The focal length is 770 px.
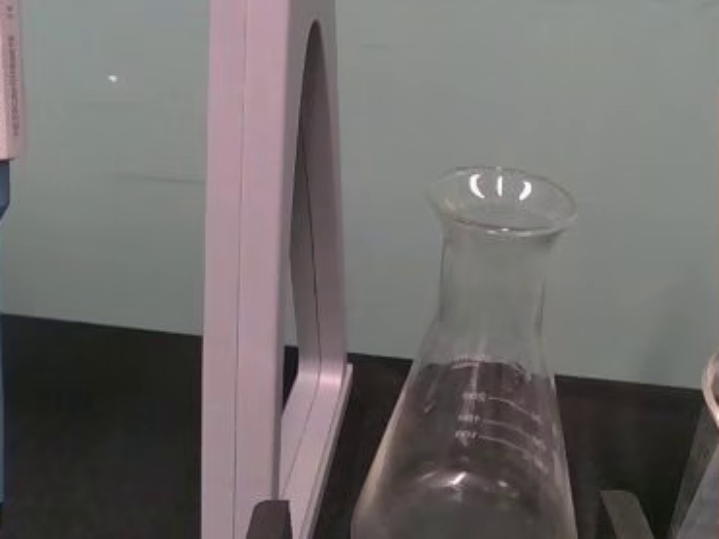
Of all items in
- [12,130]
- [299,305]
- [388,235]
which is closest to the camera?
[12,130]

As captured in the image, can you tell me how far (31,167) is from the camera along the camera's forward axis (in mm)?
695

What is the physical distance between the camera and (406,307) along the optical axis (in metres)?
0.656

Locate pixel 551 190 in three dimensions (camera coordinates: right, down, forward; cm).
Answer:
(5.8, -2.4, 22.7)

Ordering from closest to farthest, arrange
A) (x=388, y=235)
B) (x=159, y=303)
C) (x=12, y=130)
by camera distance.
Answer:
(x=12, y=130)
(x=388, y=235)
(x=159, y=303)

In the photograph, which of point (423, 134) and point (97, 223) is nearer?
point (423, 134)

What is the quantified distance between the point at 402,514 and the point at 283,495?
67 millimetres

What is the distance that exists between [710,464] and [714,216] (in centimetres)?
38.1

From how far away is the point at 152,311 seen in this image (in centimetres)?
74.9

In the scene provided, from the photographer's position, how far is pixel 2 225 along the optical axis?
2.411ft

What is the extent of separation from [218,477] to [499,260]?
4.03 inches

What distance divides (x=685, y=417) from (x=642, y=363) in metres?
0.290

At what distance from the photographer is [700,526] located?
9.56 inches

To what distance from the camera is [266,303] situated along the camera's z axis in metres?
0.207

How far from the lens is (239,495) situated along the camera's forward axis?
0.737 feet

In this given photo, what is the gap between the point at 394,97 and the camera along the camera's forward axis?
57.1 cm

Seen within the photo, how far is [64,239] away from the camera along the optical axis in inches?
28.63

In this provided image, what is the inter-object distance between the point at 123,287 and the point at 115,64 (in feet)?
0.711

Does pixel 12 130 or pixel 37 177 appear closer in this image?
pixel 12 130

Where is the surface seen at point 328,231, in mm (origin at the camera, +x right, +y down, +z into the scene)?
(-13, -16, 316)

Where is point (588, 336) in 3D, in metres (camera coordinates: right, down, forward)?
(0.193, 0.057, 0.637)

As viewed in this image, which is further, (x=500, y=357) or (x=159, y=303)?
(x=159, y=303)

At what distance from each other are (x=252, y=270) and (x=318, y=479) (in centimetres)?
13.3
